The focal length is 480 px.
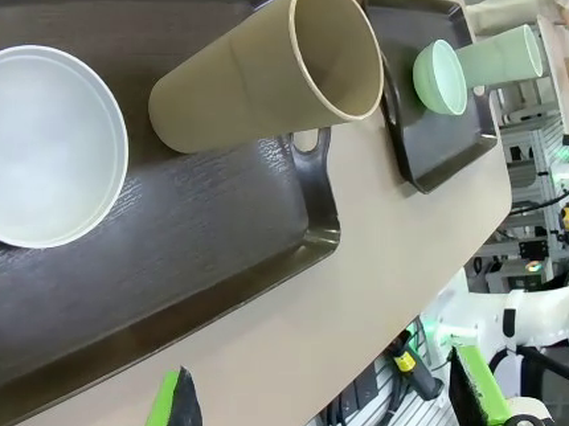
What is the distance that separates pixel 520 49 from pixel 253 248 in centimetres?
53.1

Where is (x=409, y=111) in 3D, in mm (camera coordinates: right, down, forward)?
(192, -155, 710)

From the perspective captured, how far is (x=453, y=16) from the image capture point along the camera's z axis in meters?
0.890

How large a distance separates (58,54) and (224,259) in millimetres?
235

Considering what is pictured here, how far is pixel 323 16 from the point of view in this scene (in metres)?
0.312

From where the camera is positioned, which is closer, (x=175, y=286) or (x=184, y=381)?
(x=184, y=381)

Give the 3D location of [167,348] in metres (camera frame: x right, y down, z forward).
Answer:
(-0.097, 0.112, 0.378)

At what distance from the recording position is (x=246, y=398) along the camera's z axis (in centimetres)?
44.5

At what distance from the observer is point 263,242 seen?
480 millimetres

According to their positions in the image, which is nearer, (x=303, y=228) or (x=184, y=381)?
(x=184, y=381)

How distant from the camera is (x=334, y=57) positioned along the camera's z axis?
0.327 metres

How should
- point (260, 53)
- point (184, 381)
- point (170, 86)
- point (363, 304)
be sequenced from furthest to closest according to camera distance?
point (363, 304) → point (170, 86) → point (260, 53) → point (184, 381)

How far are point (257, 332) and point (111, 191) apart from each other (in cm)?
23.0

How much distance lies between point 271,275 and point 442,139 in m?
0.486

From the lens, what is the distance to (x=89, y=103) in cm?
30.3

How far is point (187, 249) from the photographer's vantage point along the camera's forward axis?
40.3 centimetres

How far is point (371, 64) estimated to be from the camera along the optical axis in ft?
1.029

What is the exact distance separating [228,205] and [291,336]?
16.6 cm

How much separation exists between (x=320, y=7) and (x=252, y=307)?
0.287m

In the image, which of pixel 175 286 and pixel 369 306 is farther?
pixel 369 306

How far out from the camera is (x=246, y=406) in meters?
0.444

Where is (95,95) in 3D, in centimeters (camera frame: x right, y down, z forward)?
(-12.9, -7.9, 30.4)

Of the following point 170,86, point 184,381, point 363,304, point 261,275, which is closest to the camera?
point 184,381
